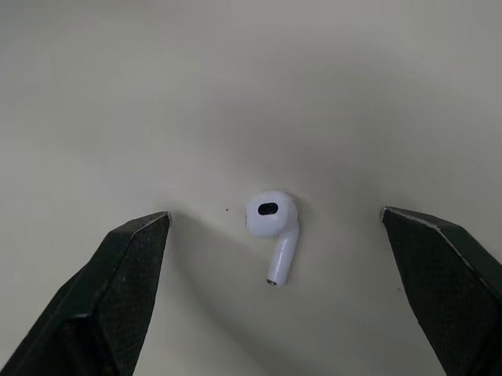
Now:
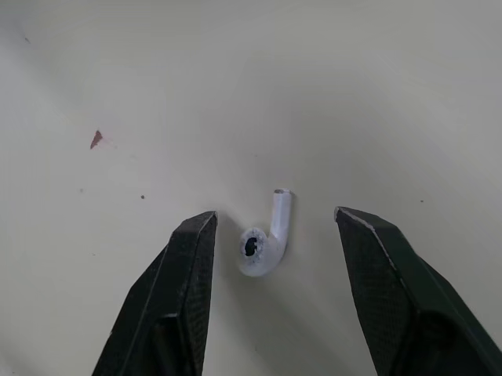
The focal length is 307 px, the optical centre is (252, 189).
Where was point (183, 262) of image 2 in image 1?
on the gripper
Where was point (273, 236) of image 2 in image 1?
moved
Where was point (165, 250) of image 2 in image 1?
on the gripper
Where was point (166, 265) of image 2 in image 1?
on the gripper
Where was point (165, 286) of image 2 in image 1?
on the gripper
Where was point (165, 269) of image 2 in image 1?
on the gripper
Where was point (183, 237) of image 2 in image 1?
on the gripper
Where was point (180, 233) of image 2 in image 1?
on the gripper
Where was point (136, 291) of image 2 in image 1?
on the gripper
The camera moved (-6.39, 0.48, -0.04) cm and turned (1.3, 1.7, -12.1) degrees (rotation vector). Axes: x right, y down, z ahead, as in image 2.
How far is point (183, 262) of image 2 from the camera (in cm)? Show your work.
Same point in image 1: it moves with the camera, so can't triangulate
Depth ≈ 6.9 cm
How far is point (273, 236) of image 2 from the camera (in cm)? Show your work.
Same point in image 1: it moved, so can't triangulate
Depth ≈ 10.5 cm
